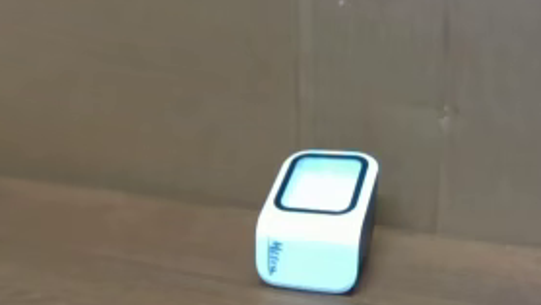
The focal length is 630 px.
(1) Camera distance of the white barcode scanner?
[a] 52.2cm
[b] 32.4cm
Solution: a
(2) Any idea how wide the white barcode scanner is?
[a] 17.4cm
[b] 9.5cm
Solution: b
